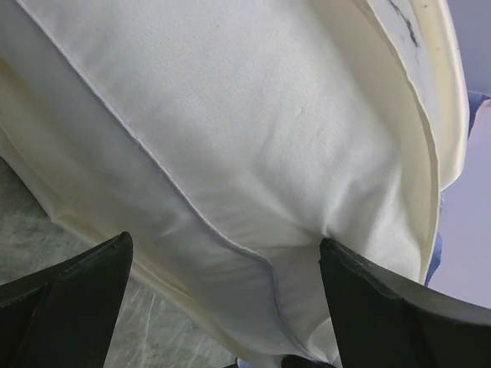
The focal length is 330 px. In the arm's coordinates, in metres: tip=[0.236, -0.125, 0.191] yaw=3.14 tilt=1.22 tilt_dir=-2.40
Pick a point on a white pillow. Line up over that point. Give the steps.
White pillow: at (236, 134)
Spot straight below the gripper: (225, 242)
Gap right in the image ~ -0.013 m (measured parallel to the ground, though from here the point appears right of the landing spot)
Gap up in the image ~ 0.048 m
Image right, in the arm's axes = (cos(yaw), sin(yaw)) = (cos(3.14), sin(3.14)) = (-1.000, 0.002)
Image up, in the arm's axes = (-sin(yaw), cos(yaw)) = (-0.002, -1.000)
Move = gap right * image right + gap up * image up = -0.013 * (-1.000, 0.002) + 0.048 * (-0.002, -1.000) = (0.013, -0.048) m
New position = tip + move = (0.236, -0.125) + (0.013, -0.048) = (0.249, -0.173) m
Distance to move = sqrt(0.013**2 + (-0.048)**2) = 0.050 m
Lined up already (within 0.02 m)? 0.050 >= 0.02, so no
